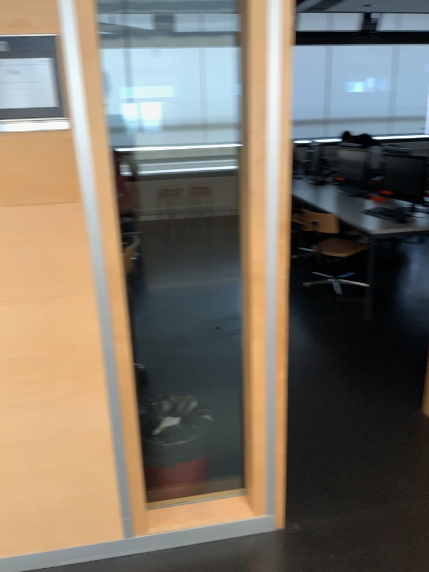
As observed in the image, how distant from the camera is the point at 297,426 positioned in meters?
2.55

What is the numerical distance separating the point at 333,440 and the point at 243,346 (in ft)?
3.49

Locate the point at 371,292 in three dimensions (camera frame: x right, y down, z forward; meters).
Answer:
(1.37, 0.11, 4.18)

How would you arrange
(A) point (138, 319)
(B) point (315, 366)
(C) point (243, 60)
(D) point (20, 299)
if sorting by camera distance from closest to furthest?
(C) point (243, 60), (D) point (20, 299), (B) point (315, 366), (A) point (138, 319)

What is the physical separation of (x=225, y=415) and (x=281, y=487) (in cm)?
57

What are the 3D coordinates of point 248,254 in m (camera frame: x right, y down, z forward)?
(0.11, -0.08, 1.59)

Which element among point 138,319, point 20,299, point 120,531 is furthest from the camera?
point 138,319

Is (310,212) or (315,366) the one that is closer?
(315,366)

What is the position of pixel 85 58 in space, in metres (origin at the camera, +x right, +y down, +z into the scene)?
(-0.34, -0.59, 1.28)

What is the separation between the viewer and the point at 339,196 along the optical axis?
4.39 meters

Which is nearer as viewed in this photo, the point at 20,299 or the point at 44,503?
the point at 20,299

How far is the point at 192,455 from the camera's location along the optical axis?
7.31 ft

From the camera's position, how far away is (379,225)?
153 inches

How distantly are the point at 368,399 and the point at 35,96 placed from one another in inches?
92.0

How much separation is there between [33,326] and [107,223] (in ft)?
1.30

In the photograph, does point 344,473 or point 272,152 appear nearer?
point 272,152

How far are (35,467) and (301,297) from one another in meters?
2.98

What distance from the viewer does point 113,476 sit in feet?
5.65

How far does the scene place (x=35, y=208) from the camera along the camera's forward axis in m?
1.39

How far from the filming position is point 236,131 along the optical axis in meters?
1.46

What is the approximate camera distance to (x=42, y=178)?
1.36 meters

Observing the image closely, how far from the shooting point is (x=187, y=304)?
13.6 feet

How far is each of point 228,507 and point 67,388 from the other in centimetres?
82
